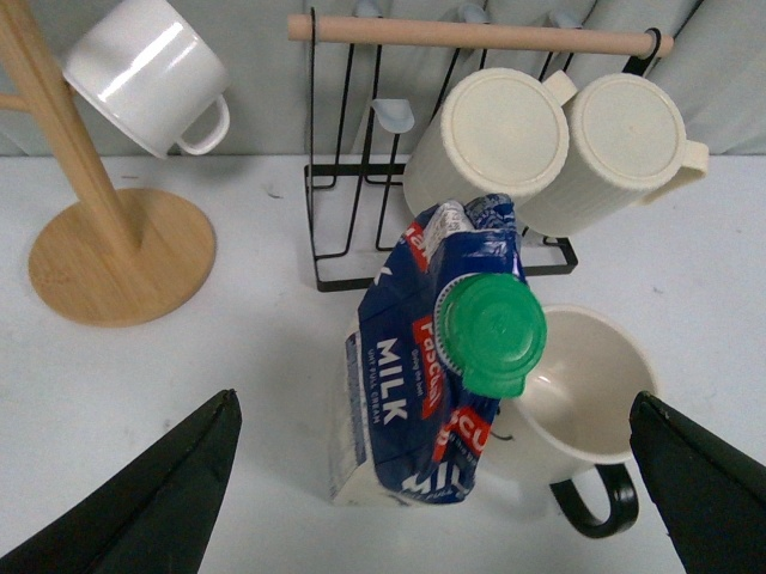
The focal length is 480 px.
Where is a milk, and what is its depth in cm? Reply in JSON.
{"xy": [413, 401], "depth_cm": 19.1}
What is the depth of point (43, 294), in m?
0.324
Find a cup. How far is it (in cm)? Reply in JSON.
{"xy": [593, 388], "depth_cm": 32.1}
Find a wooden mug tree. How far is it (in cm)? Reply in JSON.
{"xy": [121, 245], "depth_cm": 33.4}
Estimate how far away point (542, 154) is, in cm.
26.1
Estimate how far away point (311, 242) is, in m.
0.383
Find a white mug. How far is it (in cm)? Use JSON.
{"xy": [150, 72], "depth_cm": 24.9}
